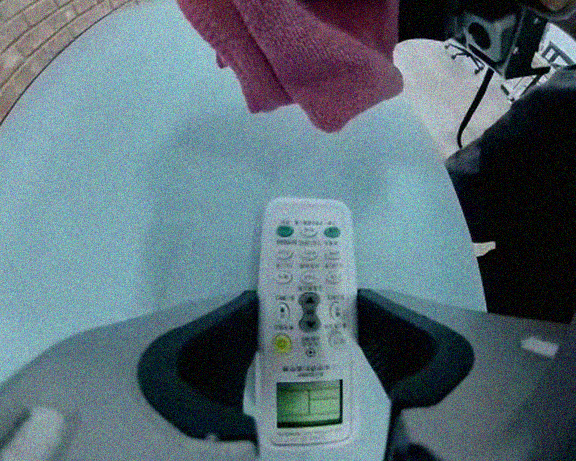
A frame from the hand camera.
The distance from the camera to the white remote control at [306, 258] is 9.5 cm.
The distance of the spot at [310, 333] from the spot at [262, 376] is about 2.9 cm.
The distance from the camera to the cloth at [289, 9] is 3.8 cm.
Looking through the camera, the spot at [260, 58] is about 5.6 cm away.
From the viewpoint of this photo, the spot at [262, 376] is 8.2 cm away.
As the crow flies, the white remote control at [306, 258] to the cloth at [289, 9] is 9.9 cm.
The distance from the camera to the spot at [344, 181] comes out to 12.5 cm.
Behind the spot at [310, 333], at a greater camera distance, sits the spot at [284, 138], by 4.9 cm.
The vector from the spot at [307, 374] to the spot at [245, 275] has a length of 5.8 cm.
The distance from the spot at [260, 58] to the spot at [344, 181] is 9.0 cm.
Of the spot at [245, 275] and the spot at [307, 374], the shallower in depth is the spot at [307, 374].
